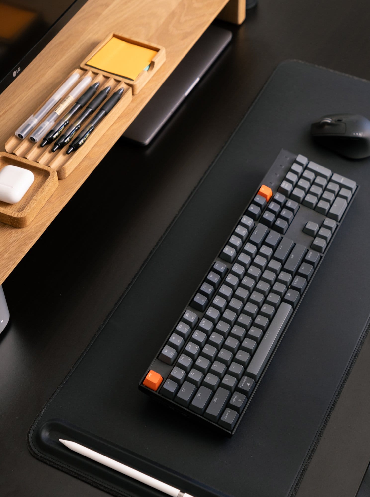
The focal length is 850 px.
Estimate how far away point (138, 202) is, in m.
1.23
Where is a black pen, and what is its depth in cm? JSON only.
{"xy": [96, 120], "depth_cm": 112.0}
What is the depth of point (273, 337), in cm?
107.7
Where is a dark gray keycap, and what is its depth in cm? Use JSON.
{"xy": [268, 343], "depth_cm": 107.3}
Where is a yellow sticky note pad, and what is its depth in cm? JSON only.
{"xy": [121, 58], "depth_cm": 119.9}
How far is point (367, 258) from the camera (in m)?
1.17
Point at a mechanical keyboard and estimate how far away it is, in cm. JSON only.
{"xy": [250, 293], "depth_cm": 111.2}
